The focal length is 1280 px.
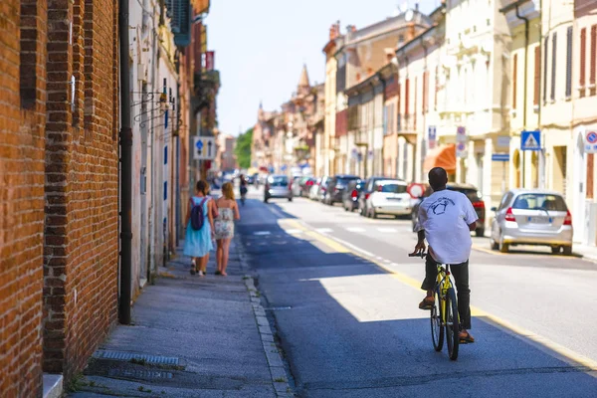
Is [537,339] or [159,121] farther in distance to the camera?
[159,121]

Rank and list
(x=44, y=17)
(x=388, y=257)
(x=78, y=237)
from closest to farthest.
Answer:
(x=44, y=17) → (x=78, y=237) → (x=388, y=257)

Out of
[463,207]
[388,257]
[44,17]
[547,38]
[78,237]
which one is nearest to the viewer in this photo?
[44,17]

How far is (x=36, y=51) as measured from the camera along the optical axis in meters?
7.35

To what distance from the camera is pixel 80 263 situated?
956 centimetres

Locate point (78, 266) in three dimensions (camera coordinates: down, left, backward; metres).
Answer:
(0.50, 1.63, -9.44)

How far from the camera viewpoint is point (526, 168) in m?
43.2

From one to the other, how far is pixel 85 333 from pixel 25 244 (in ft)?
9.32

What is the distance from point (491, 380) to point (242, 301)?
25.7 ft

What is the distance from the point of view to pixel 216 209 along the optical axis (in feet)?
72.5

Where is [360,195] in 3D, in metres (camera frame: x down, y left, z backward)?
(-0.15, -2.71, -55.69)

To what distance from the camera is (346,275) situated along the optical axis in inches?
872

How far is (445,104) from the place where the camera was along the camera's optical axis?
190 ft

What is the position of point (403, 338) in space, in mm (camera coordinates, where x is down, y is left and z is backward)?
(1434, -1077, -13109)

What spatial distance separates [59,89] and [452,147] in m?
48.7

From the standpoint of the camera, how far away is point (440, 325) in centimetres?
1170

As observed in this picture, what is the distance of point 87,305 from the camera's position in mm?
10055

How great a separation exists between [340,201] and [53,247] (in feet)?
200

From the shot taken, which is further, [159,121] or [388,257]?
[388,257]

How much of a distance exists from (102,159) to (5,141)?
4697 mm

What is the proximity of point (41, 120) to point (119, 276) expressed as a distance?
6.05m

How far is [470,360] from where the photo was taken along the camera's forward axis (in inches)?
446
